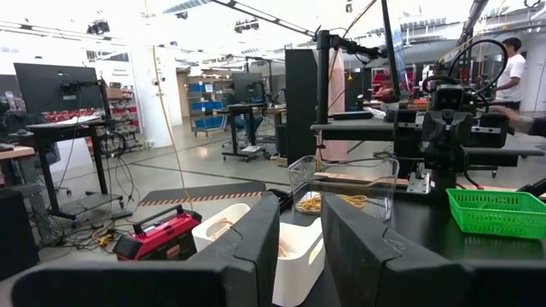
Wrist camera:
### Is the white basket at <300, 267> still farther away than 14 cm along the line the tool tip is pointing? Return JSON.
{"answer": true}

